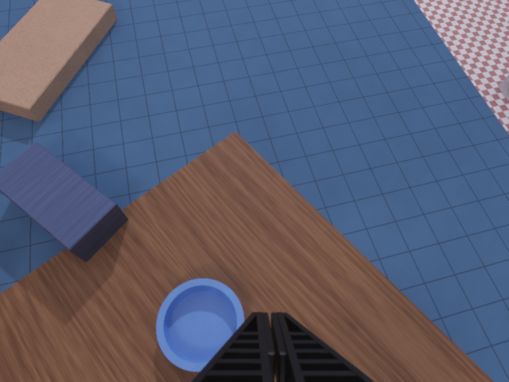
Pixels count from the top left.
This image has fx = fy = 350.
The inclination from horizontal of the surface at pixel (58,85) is 90 degrees.
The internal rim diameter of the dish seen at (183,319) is 4.3 cm.
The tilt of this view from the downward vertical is 27 degrees.
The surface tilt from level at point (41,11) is 0 degrees.
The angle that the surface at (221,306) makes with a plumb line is 90 degrees.
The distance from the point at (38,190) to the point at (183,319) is 12.3 cm.
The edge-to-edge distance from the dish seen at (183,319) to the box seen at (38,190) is 6.0 cm.
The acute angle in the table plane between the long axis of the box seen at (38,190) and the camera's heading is 57 degrees.
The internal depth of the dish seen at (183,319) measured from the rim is 1.0 cm.
